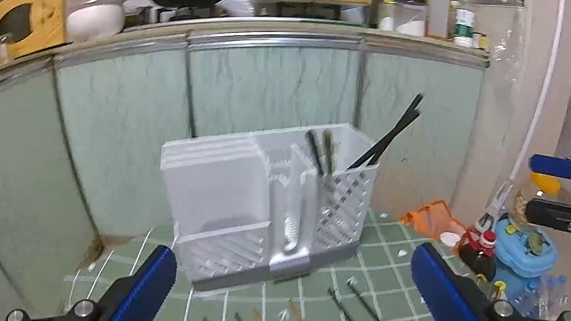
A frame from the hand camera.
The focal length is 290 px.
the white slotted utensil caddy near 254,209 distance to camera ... 30.6 centimetres
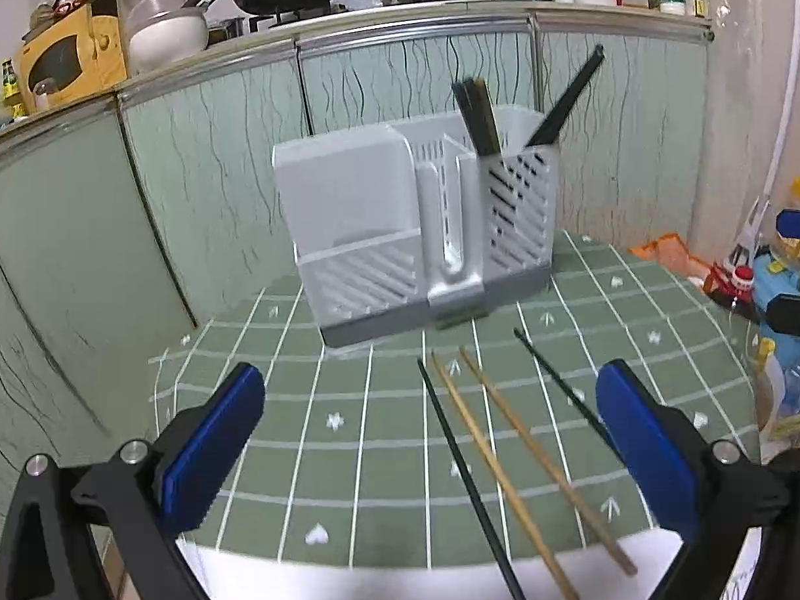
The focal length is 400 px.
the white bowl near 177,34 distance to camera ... 62.0 centimetres
